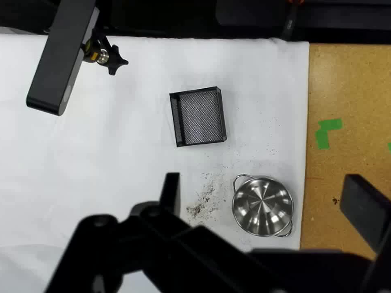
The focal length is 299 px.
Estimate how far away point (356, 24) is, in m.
0.586
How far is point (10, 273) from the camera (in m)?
0.767
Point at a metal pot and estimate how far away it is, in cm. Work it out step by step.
Location: (262, 207)
Edges: (232, 204), (293, 207)
Span in pixels = √((293 − 232)² + (207 − 204)²) = 61 px
Physical span ≈ 12.7 cm
Distance from the camera = focal length × physical span / span in pixels = 299 × 12.7 / 61 = 62.3 cm
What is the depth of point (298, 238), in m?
0.649
